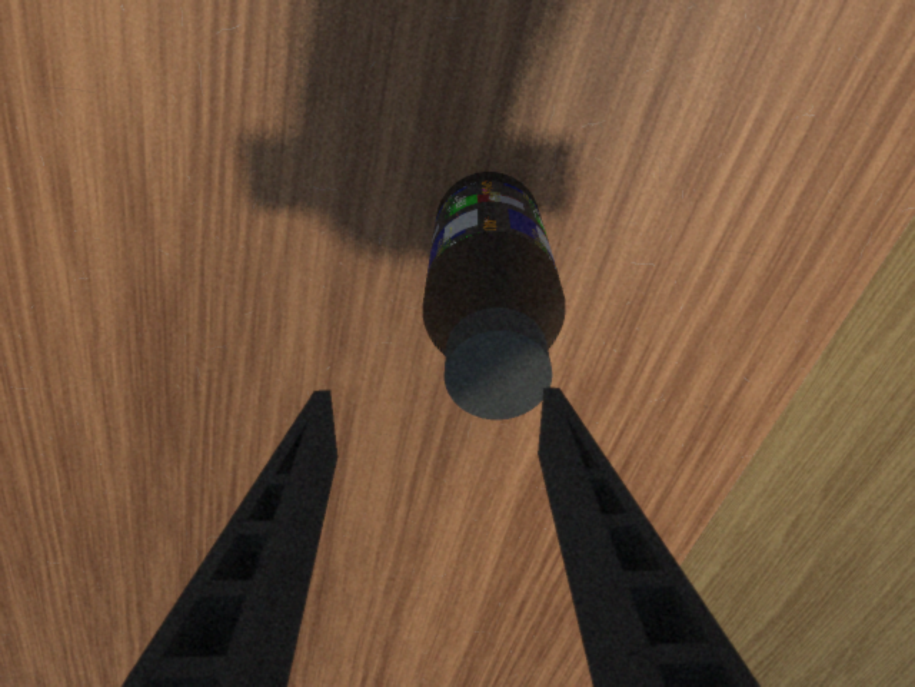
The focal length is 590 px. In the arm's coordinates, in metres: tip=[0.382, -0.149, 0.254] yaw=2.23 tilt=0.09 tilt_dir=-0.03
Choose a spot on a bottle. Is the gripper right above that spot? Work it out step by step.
Bottle: pixel (492, 296)
Where the gripper would land: (457, 175)
Error right in the image ≈ 0.012 m
Error up in the image ≈ -0.007 m
Image right, in the arm's axes = (cos(yaw), sin(yaw)) = (cos(2.23), sin(2.23)) = (-0.612, 0.790)
Image up, in the arm's axes = (-sin(yaw), cos(yaw)) = (-0.790, -0.612)
Move = error right × image right + error up × image up = 0.012 × (-0.612, 0.790) + (-0.007) × (-0.790, -0.612) = (-0.002, 0.014) m
Target = tip + move = (0.382, -0.149) + (-0.002, 0.014) = (0.380, -0.135) m
Distance to move = √((-0.002)² + 0.014²) = 0.014 m
Lined up (within 0.02 m)? 0.014 < 0.02, so yes
